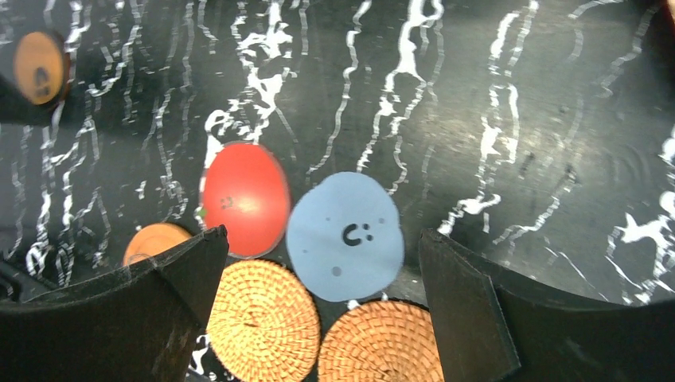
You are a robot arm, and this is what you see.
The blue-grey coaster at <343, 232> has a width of 8.2 centimetres.
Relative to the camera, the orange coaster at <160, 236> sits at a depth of 28.6 centimetres.
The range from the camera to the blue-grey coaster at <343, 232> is 23.3 centimetres.
